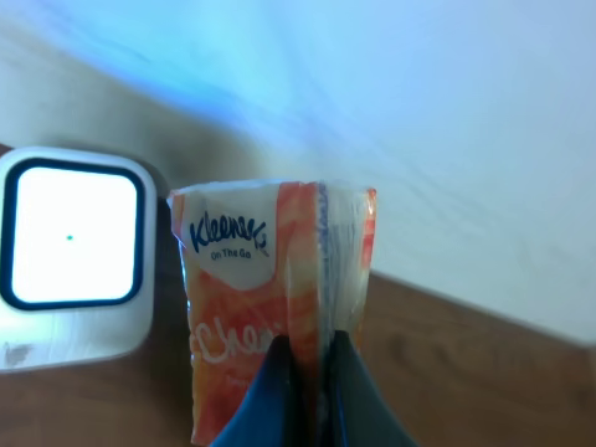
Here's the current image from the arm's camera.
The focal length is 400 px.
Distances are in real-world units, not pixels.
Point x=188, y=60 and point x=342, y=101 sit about 0.097 m from each other.
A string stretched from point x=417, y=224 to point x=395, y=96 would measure 0.161 m.
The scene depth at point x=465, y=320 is 0.529 m.
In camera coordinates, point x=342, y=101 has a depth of 0.259 m.
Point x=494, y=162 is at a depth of 0.309 m.
